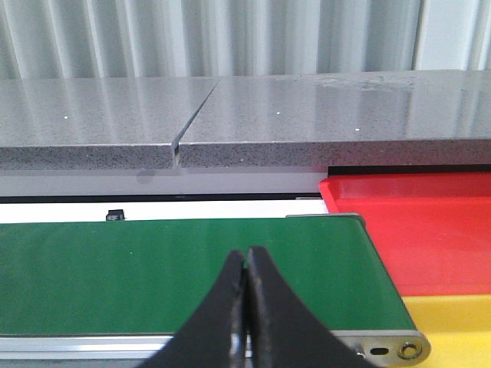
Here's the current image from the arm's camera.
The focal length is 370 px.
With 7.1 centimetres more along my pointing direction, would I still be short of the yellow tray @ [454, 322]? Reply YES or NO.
YES
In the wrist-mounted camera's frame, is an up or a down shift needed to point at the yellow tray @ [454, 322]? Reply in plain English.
To aim directly at the yellow tray @ [454, 322], the end effector must shift, in its own camera frame, down.
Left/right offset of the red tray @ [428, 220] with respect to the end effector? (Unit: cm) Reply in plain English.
The left-right offset of the red tray @ [428, 220] with respect to the end effector is 23.3 centimetres right.
